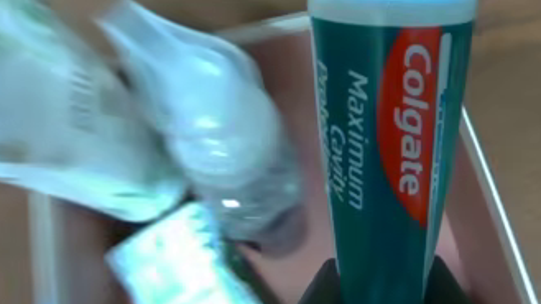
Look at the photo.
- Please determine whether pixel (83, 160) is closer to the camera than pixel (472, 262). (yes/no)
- yes
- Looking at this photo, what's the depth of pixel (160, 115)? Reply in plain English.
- About 17.8 centimeters from the camera.
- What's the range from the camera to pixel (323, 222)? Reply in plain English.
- It's 32.0 centimeters away.
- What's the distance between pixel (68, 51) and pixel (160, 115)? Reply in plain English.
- Best guess: 5.3 centimeters.
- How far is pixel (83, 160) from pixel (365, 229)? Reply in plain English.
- About 16.5 centimeters.
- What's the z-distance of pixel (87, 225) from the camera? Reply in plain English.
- It's about 29.0 centimeters away.
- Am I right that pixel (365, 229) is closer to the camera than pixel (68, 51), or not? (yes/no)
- yes
